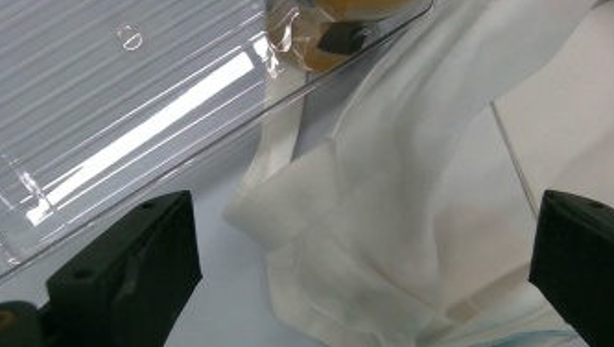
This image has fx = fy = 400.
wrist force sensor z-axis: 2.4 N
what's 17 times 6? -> 17 times 6 is 102.
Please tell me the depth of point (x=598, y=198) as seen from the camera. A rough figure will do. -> Approximately 0.25 meters.
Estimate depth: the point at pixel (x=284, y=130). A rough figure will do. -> Depth: 0.24 meters.
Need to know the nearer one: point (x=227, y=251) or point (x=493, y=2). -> Point (x=493, y=2), I think.
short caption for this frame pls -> White fabric beside a clear ridged plastic tray
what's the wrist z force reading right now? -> The wrist z-axis force reads 2.4 N.
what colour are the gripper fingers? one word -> Black
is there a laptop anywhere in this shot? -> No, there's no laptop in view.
